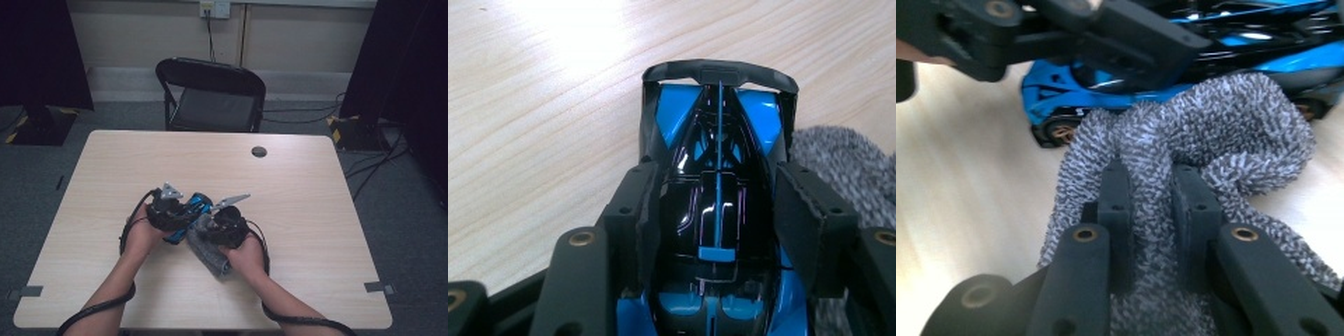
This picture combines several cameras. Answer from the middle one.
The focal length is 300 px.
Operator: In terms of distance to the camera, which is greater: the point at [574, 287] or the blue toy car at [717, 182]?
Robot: blue toy car at [717, 182]
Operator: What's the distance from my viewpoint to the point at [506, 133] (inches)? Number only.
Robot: 6.2
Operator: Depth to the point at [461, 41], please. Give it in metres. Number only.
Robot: 0.192
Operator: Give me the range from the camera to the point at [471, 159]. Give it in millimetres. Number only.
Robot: 150
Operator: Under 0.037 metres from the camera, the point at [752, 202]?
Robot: no
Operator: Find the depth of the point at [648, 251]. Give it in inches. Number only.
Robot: 3.1
